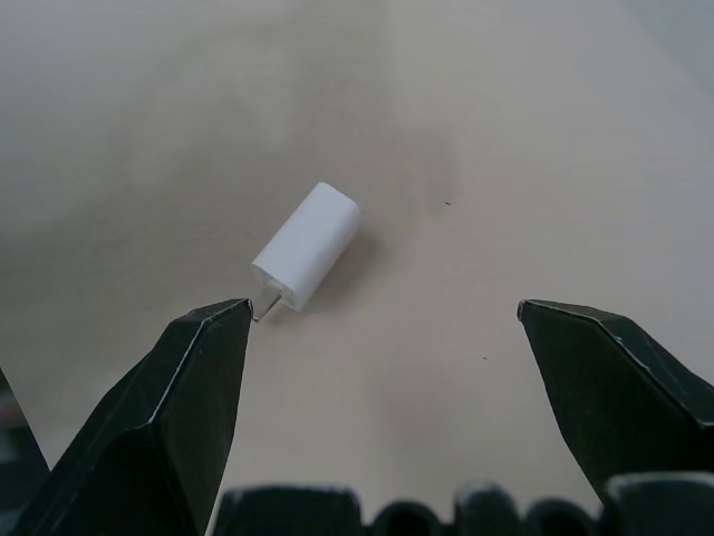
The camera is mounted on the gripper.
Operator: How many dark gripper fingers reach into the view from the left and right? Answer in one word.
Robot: Two
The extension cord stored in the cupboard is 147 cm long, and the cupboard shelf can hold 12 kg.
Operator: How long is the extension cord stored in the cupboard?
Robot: 147 cm
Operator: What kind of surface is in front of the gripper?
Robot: It is a plain, smooth, pale surface with faint smudges and shadows.
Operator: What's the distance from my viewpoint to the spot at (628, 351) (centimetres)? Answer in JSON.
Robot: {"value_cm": 6.7}
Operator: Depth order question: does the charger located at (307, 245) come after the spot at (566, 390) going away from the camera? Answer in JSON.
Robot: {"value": true}
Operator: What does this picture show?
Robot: A small white block-shaped object with a metal piece at one end lies on a pale surface, with the dark fingers of a gripper open on either side.
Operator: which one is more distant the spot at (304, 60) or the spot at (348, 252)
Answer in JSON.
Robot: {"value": "spot at (304, 60)"}
